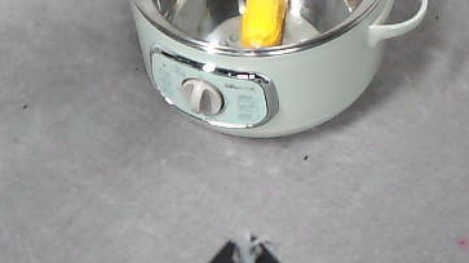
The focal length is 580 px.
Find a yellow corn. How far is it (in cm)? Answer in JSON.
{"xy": [265, 4], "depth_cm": 54.5}
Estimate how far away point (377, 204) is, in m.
0.53
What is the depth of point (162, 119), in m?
0.60
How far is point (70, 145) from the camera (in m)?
0.59
